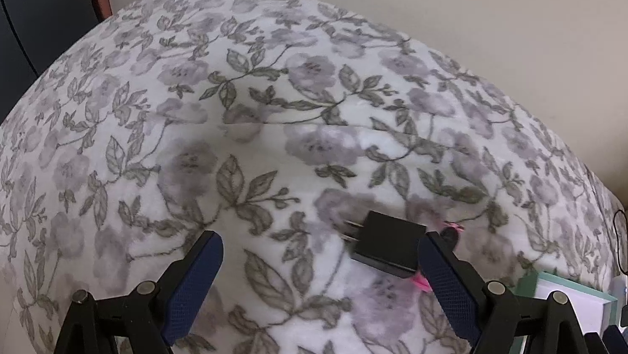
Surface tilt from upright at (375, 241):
82°
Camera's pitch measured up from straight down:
27°
